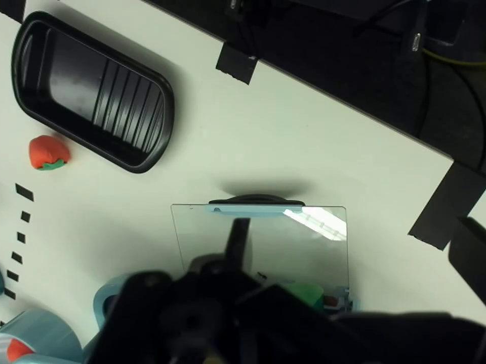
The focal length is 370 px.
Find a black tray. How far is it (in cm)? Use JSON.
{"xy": [99, 97], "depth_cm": 54.7}
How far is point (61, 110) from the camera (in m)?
0.565
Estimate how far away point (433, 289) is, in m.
0.516
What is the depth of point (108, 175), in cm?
59.8
